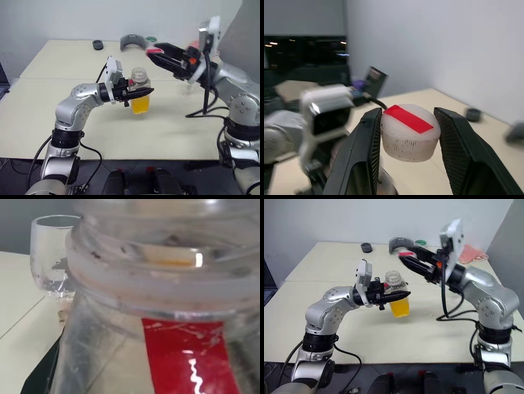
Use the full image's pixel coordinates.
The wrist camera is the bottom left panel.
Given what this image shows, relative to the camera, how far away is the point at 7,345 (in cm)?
40.9

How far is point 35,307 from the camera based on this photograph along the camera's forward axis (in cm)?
49.9

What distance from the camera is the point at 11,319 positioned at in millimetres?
462

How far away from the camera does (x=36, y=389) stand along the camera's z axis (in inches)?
2.65
